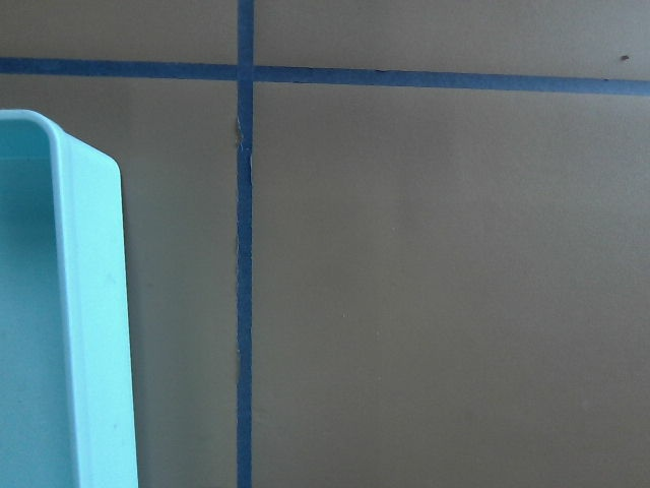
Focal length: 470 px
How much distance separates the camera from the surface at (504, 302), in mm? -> roughly 333 millimeters
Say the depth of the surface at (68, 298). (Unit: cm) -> roughly 21.4 centimeters
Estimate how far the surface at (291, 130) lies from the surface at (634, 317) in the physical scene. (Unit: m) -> roughly 0.281 meters
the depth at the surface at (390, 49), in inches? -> roughly 12.3 inches
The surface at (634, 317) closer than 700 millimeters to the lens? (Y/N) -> Y
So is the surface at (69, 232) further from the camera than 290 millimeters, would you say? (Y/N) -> N
